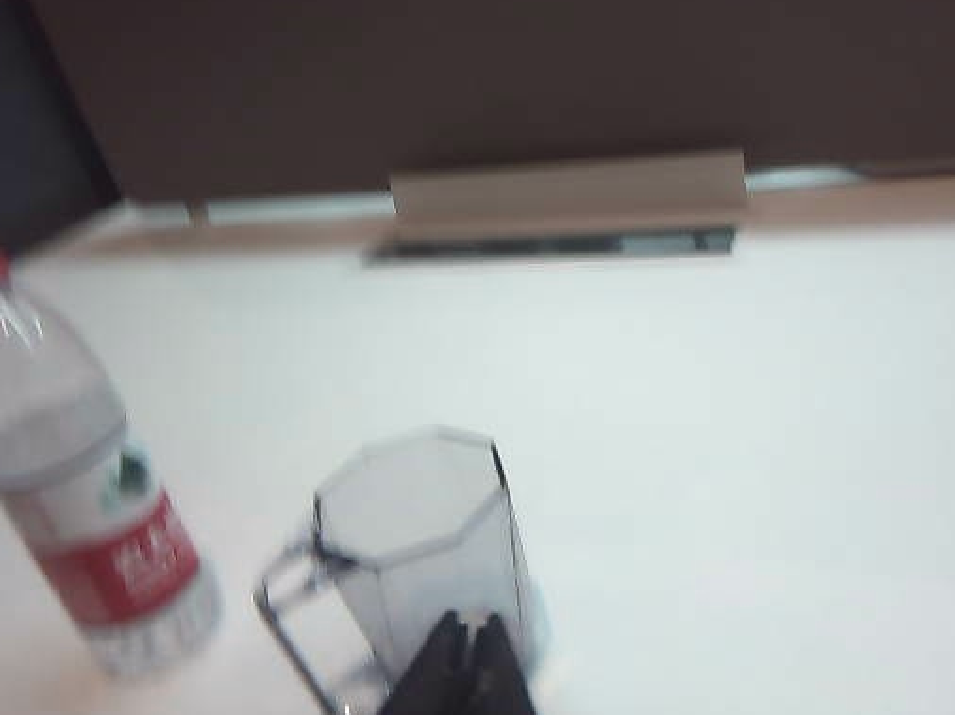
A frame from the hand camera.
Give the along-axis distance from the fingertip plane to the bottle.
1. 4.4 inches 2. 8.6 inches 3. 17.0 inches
2. 8.6 inches
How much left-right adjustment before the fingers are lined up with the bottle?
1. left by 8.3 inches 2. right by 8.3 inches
1. left by 8.3 inches
